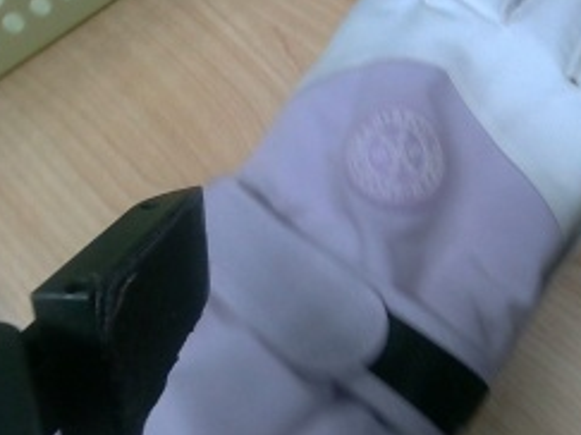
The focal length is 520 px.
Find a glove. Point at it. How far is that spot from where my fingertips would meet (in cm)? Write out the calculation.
Where the fingertips would meet: at (398, 225), depth ≈ 11.2 cm
Glove: at (469, 127), depth ≈ 15.1 cm
Ahead = object depth − fingertip depth = 15.1 − 11.2 = 3.9 cm
Right of the fingertips ≈ 2.4 cm
Down from the fingertips ≈ -2.6 cm
Total distance = √(ahead² + right² + down²) = √(3.9² + 2.4² + (-2.6)²) = 5.3 cm
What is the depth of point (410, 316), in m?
0.14
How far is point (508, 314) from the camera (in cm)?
14.2
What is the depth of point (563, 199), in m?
0.15
